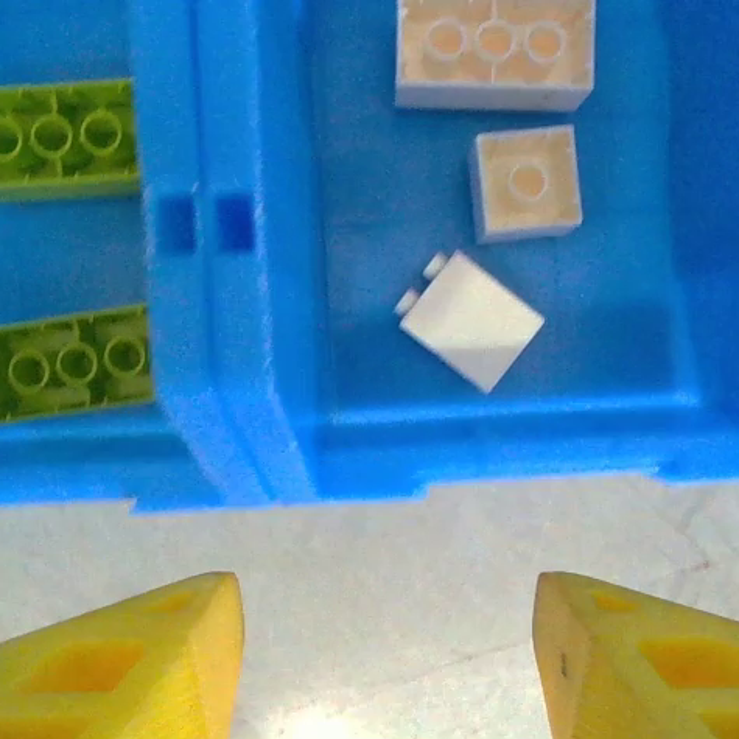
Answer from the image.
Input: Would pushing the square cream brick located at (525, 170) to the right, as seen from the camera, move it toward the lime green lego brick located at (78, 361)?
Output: no
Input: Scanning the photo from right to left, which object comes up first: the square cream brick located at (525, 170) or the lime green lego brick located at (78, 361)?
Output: the square cream brick
